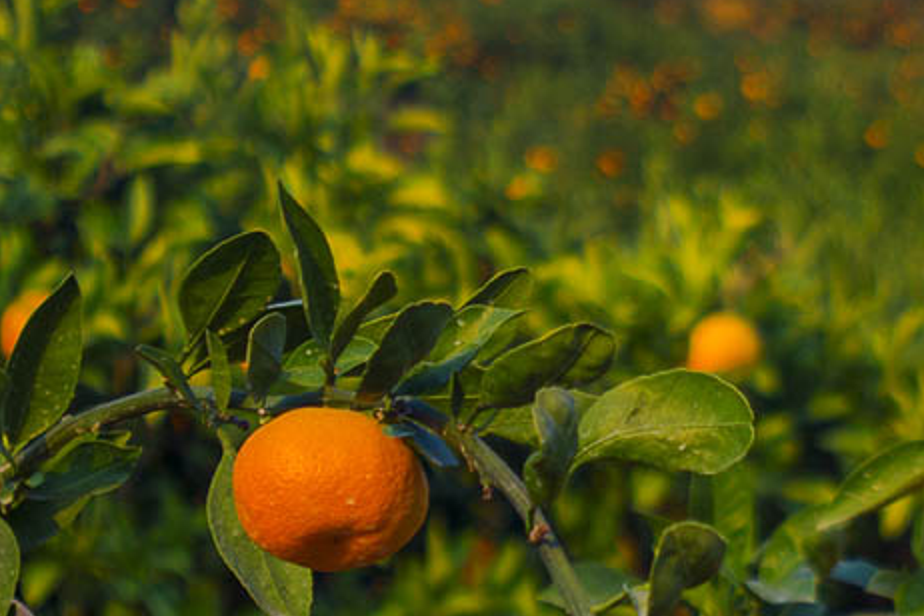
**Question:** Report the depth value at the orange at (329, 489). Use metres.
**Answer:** 0.57

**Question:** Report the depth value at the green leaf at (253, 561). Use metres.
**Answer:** 0.60

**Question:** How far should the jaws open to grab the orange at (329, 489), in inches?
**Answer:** 2

